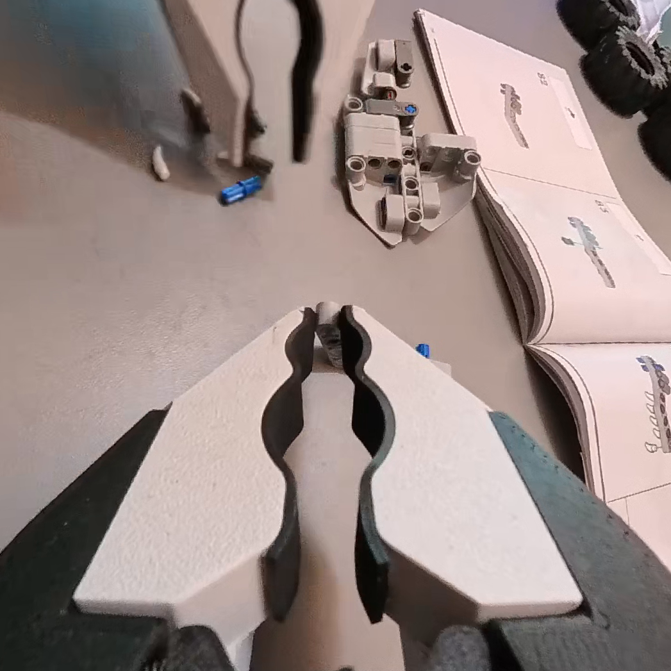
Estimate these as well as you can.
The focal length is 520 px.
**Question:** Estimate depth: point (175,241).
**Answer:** 16.5 centimetres

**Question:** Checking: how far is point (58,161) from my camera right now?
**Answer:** 15.7 centimetres

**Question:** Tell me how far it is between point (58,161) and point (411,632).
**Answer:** 15.8 centimetres

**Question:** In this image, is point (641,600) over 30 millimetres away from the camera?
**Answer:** yes

